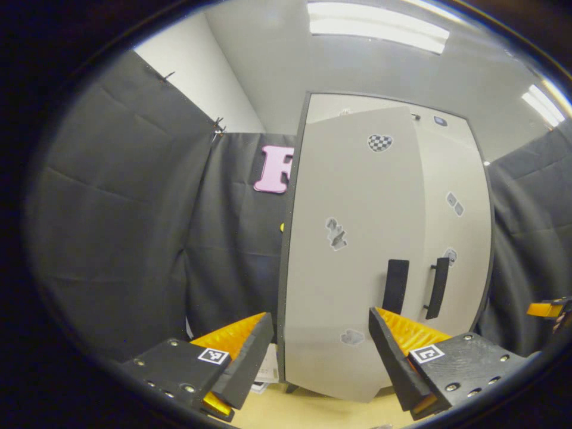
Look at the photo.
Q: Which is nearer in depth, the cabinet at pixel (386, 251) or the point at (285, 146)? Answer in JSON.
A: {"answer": "cabinet at pixel (386, 251)"}
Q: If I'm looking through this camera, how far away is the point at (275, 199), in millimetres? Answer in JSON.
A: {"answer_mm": 1048}
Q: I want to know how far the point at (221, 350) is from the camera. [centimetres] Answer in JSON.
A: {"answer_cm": 7.9}
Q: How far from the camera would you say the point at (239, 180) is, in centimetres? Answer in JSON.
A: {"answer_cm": 107.7}
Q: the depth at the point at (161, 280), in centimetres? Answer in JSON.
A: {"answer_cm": 72.7}
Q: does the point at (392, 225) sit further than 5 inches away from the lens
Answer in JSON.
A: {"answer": true}
